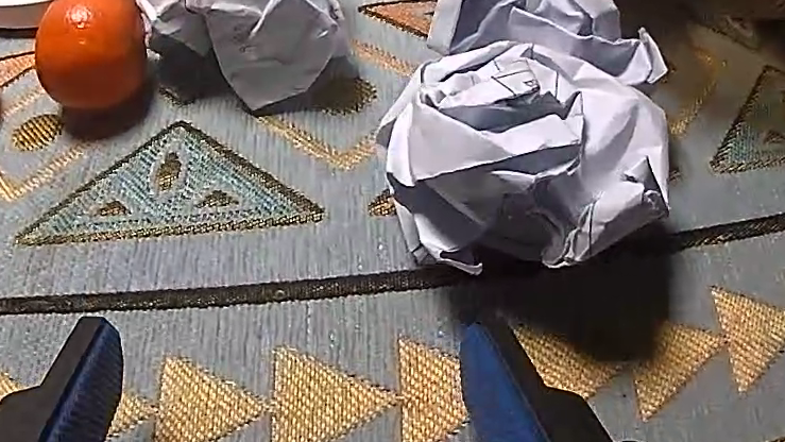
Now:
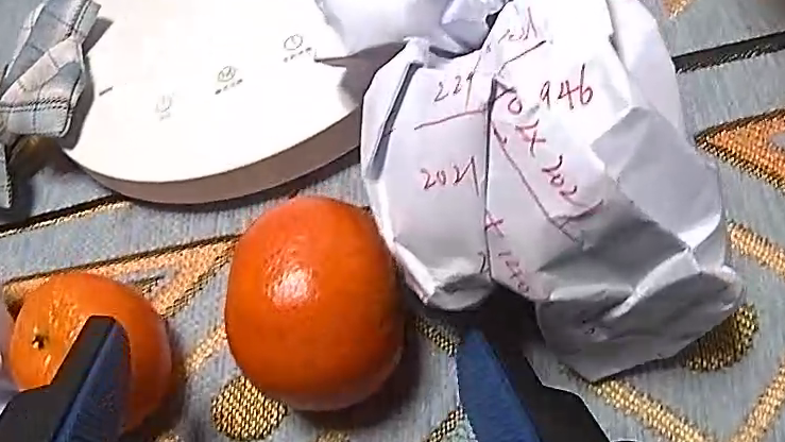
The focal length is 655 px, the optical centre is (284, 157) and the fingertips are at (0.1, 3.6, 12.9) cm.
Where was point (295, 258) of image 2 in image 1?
[83, 1]
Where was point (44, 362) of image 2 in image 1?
out of view
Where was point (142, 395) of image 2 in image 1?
out of view
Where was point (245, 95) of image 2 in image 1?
out of view
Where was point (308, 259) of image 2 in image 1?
[90, 3]
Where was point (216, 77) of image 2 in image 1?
out of view
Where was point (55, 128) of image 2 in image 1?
out of view
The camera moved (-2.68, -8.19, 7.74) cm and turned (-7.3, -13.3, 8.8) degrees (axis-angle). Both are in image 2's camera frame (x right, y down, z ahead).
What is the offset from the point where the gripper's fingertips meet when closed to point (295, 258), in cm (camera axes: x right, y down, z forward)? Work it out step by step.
Same point in image 1: (83, 1)
Lens distortion: small
Without the rotation = (83, 1) rotated by (7.3, 13.3, -8.8) degrees = (209, -59)
Parallax in y = -59 - 258 = -317 px
Pixels from centre = -59 - 157 = -216 px
Depth = (focal length * move down - pixels from centre * move ahead) / parallax = (655 * (-8.19) - (-216) * 7.74) / (-317) = (-5364.45 - (-1671.84)) / (-317) = -3692.61 / (-317) = 11.6 cm
Right of the camera = (x - centre x) * depth / focal length = (295 - 284) * 11.6 / 655 = 0.2 cm
Down from the camera = (y - centre y) * depth / focal length = (258 - 157) * 11.6 / 655 = 1.8 cm
Offset = (right, down, depth) - fingertips = (0.2, 1.8, 11.6) - (0.1, 3.6, 12.9) = (0.1, -1.8, -1.3) cm
Between the fingers? no
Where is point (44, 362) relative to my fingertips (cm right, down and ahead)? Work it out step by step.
Same point in image 1: out of view, so can't triangulate
Depth ~ 13.0 cm
Right of the camera ~ -5.2 cm
Down from the camera ~ 4.4 cm
Offset = (right, down, depth) - fingertips = (-5.2, 4.4, 13.0) - (0.1, 3.6, 12.9) = (-5.3, 0.8, 0.1) cm
Between the fingers? no
